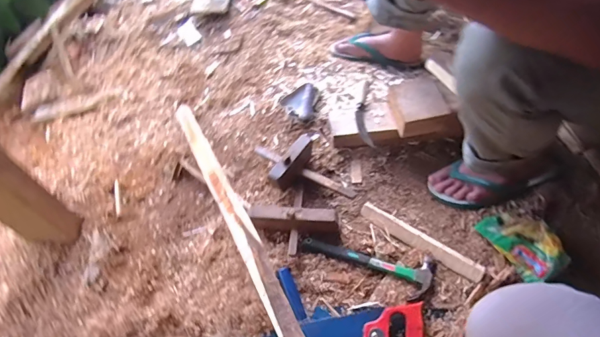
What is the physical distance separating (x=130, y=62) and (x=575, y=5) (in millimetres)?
1144

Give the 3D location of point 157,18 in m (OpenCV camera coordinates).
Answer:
(-0.471, -0.495, 1.266)

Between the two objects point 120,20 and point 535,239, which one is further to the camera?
point 120,20

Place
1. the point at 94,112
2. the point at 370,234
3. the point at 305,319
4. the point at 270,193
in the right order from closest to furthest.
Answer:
the point at 305,319 < the point at 370,234 < the point at 270,193 < the point at 94,112

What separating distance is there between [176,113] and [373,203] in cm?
57.2

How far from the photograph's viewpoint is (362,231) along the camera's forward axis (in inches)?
32.40

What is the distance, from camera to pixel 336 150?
37.30 inches

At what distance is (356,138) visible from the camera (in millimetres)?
912

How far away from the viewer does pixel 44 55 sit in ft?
4.066

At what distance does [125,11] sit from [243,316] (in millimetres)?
1177

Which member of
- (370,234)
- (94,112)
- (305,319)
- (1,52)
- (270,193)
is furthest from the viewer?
(1,52)

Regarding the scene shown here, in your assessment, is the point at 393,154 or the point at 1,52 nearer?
the point at 393,154

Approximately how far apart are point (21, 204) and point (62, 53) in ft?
2.417

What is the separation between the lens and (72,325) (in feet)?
2.543

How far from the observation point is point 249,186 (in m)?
0.916

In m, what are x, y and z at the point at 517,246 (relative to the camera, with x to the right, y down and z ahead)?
(0.428, 0.154, 0.756)

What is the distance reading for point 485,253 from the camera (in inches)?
30.54

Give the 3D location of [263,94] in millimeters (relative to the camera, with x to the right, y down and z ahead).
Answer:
(-103, -206, 1077)

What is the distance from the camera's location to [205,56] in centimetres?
120.1

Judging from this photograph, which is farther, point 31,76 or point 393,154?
point 31,76

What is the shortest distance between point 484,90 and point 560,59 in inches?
3.47

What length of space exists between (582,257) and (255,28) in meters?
1.055

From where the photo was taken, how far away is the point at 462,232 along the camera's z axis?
2.653 feet
